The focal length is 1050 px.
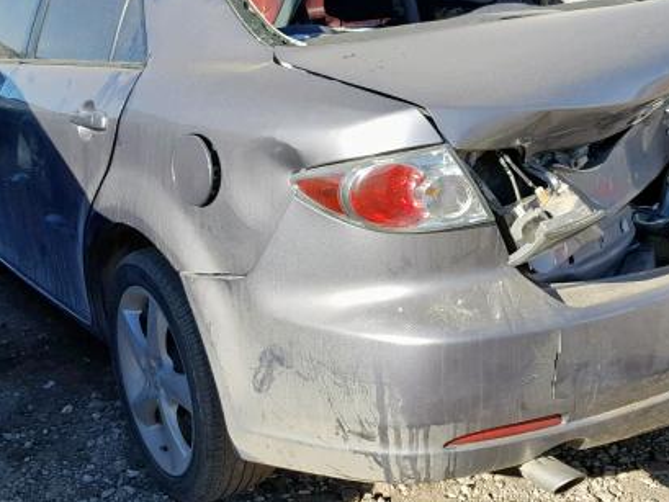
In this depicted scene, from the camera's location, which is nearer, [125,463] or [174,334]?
[174,334]

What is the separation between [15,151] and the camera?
12.0 ft

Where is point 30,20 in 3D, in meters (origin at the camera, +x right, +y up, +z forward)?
(-1.10, 0.83, 3.82)

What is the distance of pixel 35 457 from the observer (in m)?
3.33

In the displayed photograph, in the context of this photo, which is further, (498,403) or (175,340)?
(175,340)

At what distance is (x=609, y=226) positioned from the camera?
8.65ft

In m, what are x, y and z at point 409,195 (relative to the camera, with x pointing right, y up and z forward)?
(0.16, 0.12, 2.19)

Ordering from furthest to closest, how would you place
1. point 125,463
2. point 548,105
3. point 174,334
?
point 125,463, point 174,334, point 548,105

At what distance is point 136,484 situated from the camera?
3116 mm

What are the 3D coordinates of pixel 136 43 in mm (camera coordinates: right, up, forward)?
(-561, 589, 2997)

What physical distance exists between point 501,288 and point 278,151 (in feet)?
1.86

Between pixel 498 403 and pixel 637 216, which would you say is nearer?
pixel 498 403

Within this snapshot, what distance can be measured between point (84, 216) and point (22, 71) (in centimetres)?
83

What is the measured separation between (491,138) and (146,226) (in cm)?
100

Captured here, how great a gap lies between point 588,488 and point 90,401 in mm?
1732

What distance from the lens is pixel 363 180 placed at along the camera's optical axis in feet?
7.23

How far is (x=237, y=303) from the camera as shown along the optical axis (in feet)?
7.93

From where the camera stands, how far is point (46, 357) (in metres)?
4.12

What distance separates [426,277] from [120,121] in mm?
1102

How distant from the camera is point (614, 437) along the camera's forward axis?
2424 mm

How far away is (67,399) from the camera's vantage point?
3713mm

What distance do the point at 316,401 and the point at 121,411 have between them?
1392 mm

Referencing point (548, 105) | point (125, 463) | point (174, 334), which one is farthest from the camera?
point (125, 463)
